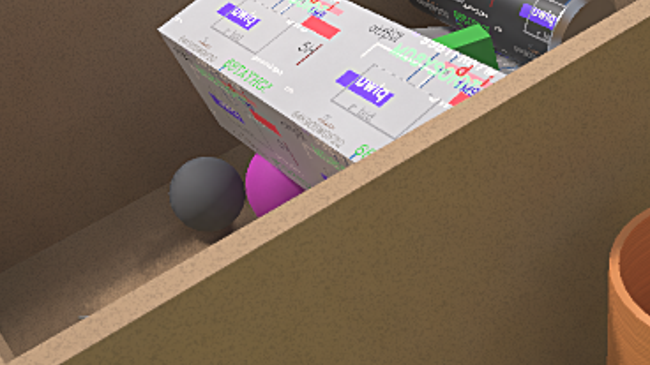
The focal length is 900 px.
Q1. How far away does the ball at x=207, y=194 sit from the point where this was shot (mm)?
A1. I'd estimate 496 millimeters.

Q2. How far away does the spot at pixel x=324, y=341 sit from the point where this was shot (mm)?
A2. I'd estimate 273 millimeters.

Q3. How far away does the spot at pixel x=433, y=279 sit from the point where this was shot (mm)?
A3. I'd estimate 291 millimeters.

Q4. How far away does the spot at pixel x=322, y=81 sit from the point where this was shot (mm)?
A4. I'd estimate 384 millimeters.

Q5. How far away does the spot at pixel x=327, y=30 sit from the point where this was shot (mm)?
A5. I'd estimate 409 millimeters.

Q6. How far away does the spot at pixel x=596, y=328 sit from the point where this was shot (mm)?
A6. I'd estimate 369 millimeters.

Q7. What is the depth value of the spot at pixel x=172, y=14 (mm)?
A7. I'd say 526 millimeters.

